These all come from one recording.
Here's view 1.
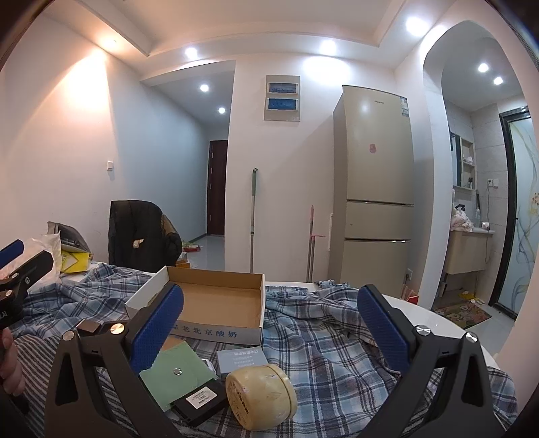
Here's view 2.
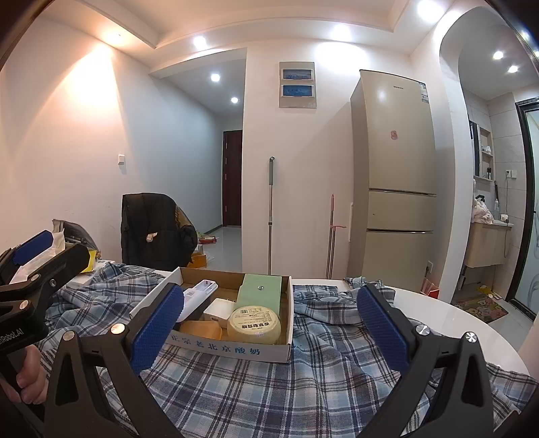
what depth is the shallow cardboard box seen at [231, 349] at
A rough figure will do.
About 224 mm.
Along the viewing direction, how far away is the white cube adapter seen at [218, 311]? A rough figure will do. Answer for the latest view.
That's 303 mm.
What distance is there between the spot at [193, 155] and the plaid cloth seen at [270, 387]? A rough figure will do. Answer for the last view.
My estimate is 3504 mm.
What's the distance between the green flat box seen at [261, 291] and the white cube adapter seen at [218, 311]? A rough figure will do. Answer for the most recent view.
Just about 79 mm.
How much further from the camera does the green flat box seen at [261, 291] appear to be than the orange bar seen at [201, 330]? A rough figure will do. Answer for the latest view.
80 mm.
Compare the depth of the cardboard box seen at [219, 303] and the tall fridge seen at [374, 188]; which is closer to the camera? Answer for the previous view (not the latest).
The cardboard box is closest.
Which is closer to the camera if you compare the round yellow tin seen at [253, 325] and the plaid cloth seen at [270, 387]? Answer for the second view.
Going with the plaid cloth.
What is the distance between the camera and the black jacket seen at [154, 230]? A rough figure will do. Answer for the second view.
Close to 1379 mm.
